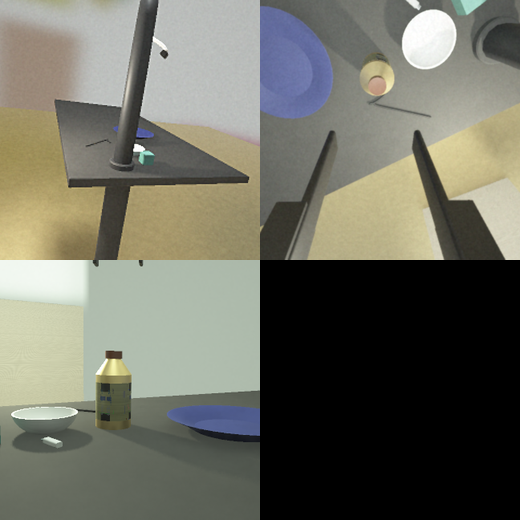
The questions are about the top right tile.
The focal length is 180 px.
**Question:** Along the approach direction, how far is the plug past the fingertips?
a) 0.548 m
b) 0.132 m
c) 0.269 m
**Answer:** c

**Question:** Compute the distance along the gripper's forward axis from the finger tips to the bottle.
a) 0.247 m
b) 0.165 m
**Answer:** b

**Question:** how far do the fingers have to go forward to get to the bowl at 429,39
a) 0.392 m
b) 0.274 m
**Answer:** b

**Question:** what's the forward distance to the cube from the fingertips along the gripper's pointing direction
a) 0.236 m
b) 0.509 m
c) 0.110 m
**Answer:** a

